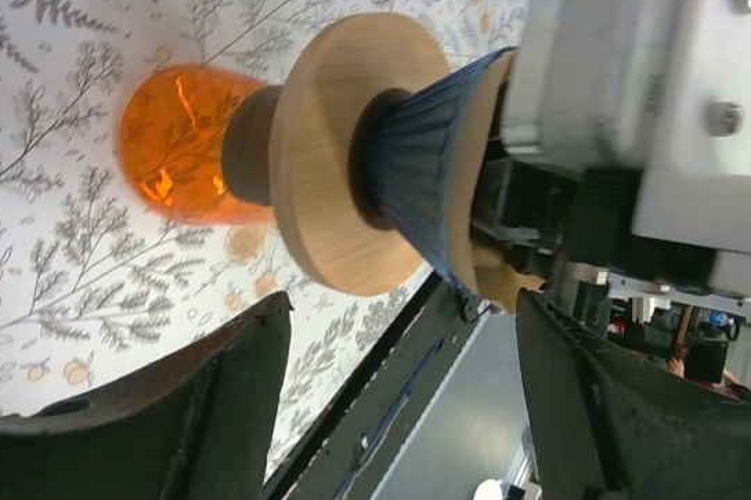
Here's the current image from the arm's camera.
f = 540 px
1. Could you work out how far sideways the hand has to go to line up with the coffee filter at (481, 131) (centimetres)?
right 2.5 cm
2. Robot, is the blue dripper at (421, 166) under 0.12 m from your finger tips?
yes
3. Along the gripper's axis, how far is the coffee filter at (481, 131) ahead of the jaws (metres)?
approx. 0.049 m
